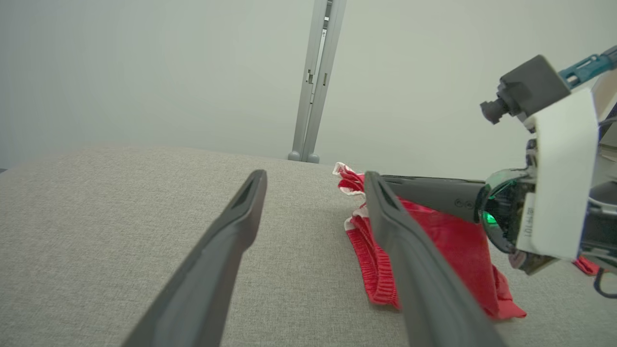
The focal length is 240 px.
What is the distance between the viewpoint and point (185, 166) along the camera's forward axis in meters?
0.376

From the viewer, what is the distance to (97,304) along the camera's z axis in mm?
186

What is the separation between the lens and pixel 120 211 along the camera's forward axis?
27.1 centimetres

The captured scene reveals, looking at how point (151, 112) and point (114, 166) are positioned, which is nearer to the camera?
point (114, 166)

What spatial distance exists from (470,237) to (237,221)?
0.776 feet

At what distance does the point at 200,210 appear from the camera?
290 millimetres

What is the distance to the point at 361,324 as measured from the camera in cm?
21.0

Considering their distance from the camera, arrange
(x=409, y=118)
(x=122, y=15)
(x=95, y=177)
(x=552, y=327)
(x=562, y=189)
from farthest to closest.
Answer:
1. (x=409, y=118)
2. (x=122, y=15)
3. (x=95, y=177)
4. (x=552, y=327)
5. (x=562, y=189)

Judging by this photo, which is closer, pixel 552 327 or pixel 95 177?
pixel 552 327

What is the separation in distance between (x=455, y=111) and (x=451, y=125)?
51mm

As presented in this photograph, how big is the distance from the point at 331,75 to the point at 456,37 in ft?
1.216

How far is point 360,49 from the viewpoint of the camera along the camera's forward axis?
0.643m

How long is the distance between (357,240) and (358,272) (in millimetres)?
37

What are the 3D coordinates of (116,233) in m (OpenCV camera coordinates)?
(-0.204, 0.064, 0.244)

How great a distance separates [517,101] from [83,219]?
1.365ft

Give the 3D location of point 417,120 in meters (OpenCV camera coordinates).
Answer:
(0.359, -0.175, 0.767)

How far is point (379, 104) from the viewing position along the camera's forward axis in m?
0.729

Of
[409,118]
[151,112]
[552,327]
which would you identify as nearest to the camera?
[552,327]

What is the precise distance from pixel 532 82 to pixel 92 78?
35.60 inches

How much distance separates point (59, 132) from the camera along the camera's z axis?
0.683 m

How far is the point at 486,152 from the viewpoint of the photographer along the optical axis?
0.855 metres

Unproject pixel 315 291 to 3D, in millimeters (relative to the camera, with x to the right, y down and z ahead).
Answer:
(6, 113, 228)

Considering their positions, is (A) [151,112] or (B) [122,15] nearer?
(B) [122,15]
